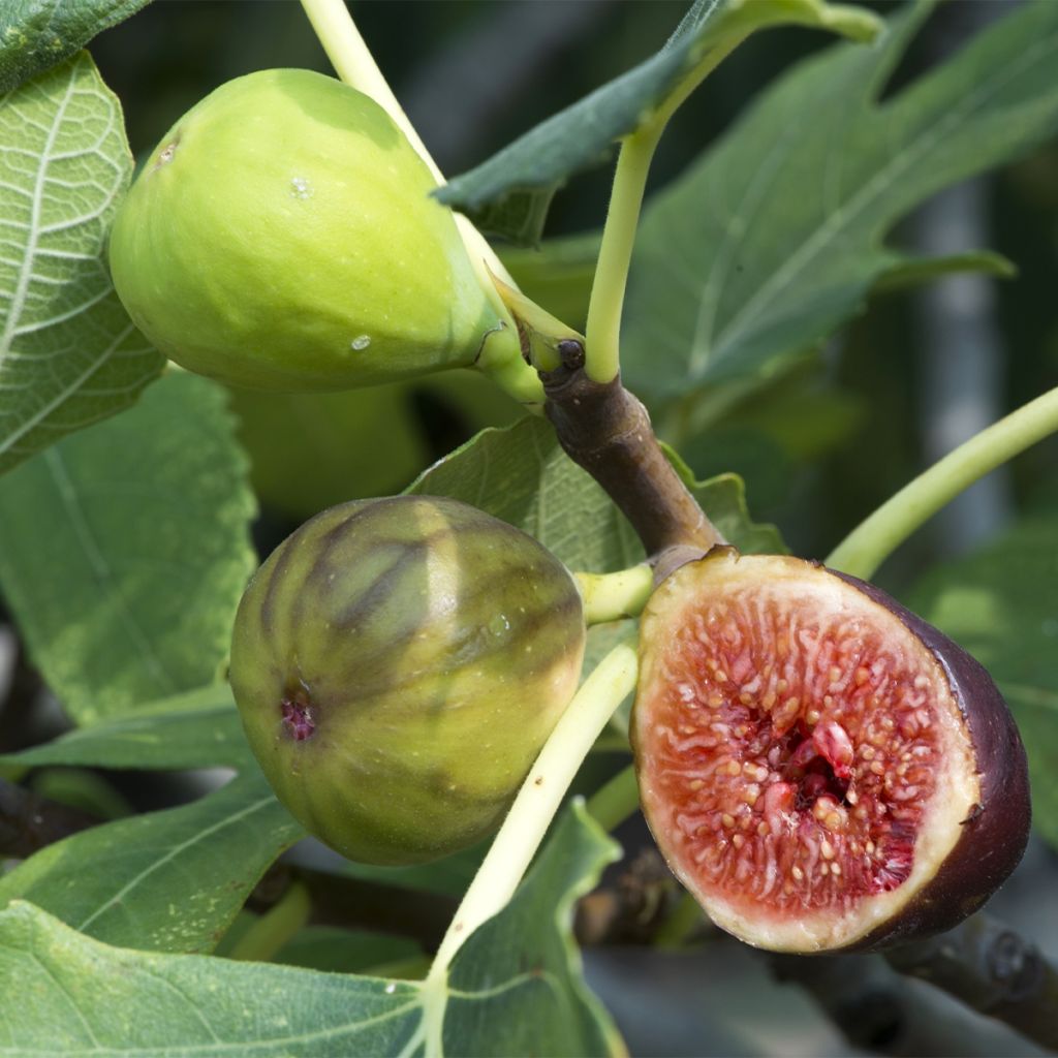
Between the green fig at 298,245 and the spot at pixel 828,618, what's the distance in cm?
About 9.3cm
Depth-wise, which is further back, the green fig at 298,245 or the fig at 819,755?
The fig
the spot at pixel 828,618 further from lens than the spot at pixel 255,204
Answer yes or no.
Yes
